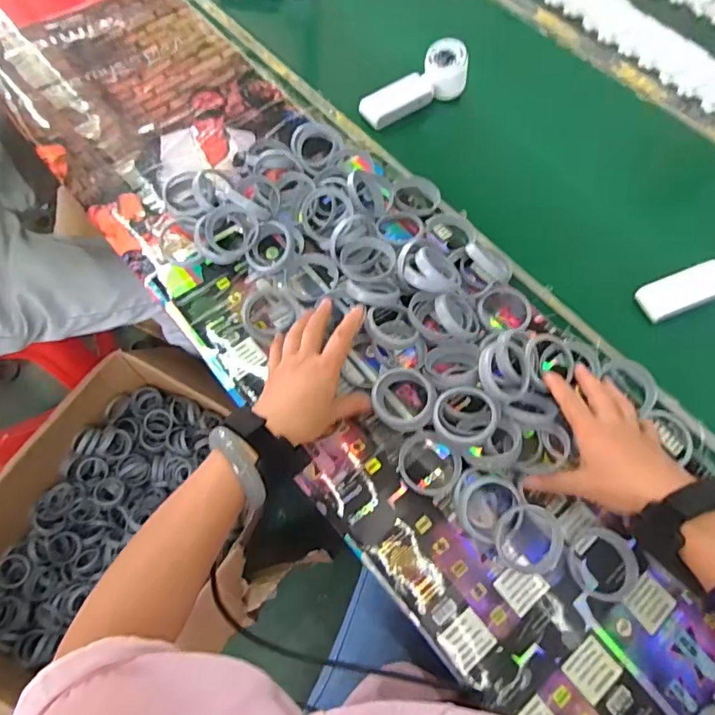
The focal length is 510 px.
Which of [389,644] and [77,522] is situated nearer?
[389,644]

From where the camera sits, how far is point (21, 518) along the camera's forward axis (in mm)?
996

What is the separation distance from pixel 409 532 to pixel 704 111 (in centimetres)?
75.8

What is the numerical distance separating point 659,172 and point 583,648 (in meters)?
0.894

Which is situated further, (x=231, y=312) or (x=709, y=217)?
(x=709, y=217)

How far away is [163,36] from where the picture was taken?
75.6 cm

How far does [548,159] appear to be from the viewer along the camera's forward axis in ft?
3.402

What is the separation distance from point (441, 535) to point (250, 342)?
27.4cm

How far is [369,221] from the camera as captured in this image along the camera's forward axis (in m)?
0.582

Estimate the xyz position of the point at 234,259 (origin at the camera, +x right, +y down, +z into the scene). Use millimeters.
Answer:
(-140, -112, 579)

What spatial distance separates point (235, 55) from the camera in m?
0.745

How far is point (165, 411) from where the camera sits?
110.9cm

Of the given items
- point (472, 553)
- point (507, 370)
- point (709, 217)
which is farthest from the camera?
point (709, 217)

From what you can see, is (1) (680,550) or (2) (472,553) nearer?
(1) (680,550)

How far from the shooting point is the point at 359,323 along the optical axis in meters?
0.508

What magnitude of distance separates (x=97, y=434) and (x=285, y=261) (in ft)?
2.458

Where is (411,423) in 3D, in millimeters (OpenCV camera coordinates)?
(53, 64, 497)

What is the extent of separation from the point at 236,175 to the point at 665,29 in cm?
73.0

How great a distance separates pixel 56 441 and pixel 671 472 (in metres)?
1.024

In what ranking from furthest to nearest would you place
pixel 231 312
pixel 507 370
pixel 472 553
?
1. pixel 231 312
2. pixel 507 370
3. pixel 472 553

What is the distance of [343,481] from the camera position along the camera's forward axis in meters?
0.484

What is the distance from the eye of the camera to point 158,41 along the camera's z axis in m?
0.749

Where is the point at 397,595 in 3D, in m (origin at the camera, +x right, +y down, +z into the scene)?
(0.035, 0.208, 0.446)
